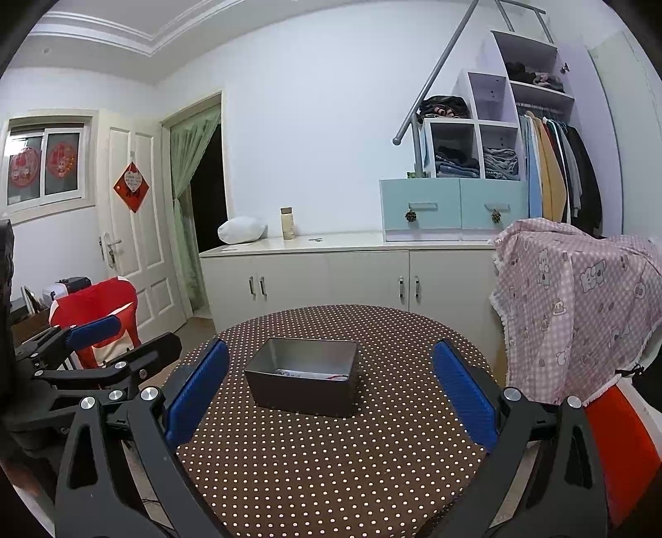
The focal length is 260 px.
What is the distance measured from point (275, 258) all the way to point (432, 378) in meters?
1.004

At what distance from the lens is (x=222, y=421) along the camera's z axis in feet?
0.936

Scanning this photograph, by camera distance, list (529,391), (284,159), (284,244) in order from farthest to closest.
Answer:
1. (284,159)
2. (284,244)
3. (529,391)

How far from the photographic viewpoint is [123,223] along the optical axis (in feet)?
4.686

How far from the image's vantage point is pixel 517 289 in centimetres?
84.6

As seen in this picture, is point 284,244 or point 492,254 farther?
point 284,244

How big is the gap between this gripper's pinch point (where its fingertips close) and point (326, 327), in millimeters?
432

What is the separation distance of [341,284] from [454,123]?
0.943 metres

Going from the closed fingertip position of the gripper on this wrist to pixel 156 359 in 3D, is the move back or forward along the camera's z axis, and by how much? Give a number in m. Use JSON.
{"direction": "back", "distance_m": 0.021}

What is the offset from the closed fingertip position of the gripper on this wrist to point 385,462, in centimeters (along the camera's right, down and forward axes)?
(5.9, 17.5, 8.9)

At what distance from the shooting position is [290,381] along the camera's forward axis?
29.2 centimetres

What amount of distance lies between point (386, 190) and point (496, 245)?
55.1 cm

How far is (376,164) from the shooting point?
4.633 feet

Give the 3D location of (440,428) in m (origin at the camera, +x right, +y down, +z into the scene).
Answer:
(0.135, 0.193, 0.248)

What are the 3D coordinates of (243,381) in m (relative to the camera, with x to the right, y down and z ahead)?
(-0.144, 0.185, 0.378)

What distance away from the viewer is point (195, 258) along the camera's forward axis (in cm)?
242.9

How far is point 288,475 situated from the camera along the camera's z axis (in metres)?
0.208

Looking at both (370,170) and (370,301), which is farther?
(370,170)

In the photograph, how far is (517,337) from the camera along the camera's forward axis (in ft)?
2.673

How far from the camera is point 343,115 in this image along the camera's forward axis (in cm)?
137.8

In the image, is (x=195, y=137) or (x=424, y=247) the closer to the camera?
(x=424, y=247)

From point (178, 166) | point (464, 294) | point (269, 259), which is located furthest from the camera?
point (178, 166)

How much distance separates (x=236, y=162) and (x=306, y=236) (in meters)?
0.789

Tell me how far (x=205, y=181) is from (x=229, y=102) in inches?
35.10

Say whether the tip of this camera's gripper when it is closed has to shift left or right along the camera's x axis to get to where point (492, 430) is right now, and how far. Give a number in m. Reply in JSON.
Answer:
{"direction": "right", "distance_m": 0.052}

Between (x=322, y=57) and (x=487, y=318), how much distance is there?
1.854 meters

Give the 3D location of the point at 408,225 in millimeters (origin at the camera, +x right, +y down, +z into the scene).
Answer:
(357, -202, 1119)
